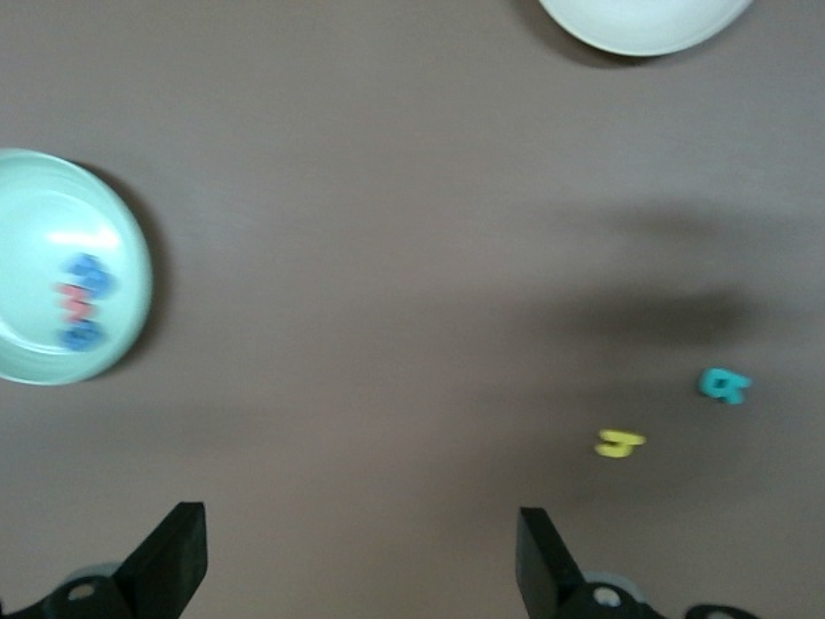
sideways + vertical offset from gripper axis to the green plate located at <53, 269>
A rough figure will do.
30cm left, then 9cm up

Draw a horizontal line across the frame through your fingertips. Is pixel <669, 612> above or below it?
below

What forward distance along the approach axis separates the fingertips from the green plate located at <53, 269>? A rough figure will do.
31cm

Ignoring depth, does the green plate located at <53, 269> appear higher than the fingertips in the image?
yes

